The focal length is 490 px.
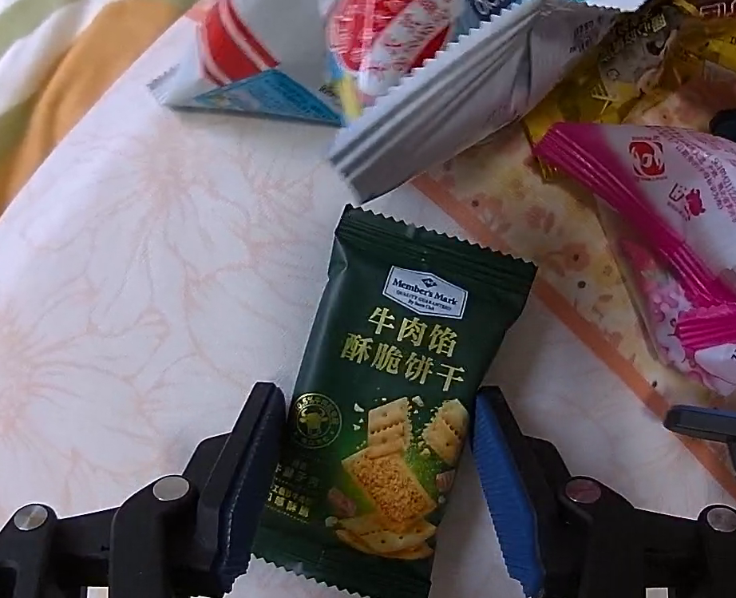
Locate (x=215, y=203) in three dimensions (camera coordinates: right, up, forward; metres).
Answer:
(-0.048, 0.030, 0.148)

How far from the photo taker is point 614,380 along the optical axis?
0.456ft

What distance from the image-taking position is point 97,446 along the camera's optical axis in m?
0.14

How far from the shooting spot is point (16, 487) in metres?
0.14

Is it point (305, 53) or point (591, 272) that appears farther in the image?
point (591, 272)

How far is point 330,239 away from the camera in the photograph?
147mm

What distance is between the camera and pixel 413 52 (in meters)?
0.07

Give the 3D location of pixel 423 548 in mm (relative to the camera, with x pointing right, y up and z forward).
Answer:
(13, -59, 105)

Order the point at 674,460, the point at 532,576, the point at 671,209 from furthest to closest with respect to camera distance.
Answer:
the point at 674,460, the point at 671,209, the point at 532,576

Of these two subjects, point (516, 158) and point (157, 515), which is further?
point (516, 158)

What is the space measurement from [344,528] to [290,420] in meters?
0.03

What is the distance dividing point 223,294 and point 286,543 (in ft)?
0.25

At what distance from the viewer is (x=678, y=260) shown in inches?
4.49

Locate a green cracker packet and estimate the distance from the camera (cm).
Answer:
(379, 392), 10.7 cm

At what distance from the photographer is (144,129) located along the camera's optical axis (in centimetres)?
15.3

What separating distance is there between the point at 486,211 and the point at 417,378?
2.54 inches

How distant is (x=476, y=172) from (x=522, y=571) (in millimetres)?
117

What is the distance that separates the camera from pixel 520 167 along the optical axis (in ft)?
0.48
